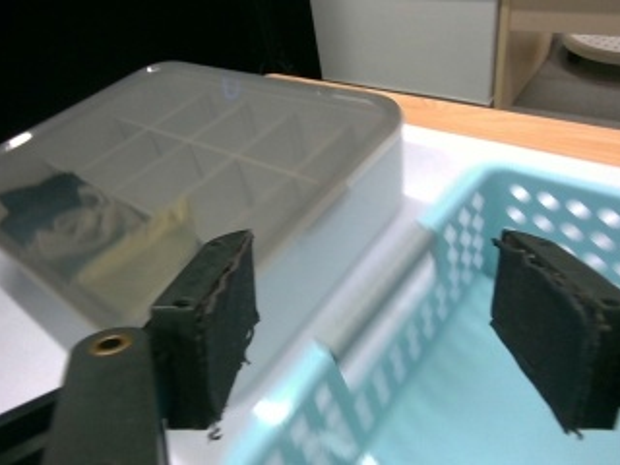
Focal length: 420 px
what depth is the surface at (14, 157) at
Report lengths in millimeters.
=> Measured from the camera, the surface at (14, 157) is 384mm away.
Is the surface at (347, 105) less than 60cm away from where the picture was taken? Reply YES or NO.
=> YES
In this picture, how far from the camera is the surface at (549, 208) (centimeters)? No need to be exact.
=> The z-distance from the camera to the surface at (549, 208) is 22cm.
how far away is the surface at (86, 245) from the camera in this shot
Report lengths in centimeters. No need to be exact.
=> In camera coordinates, the surface at (86, 245) has a depth of 27cm.
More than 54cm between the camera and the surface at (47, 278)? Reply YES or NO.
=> NO
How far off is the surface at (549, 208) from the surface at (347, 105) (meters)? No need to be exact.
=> The estimated distance from the surface at (549, 208) to the surface at (347, 105) is 0.17m.
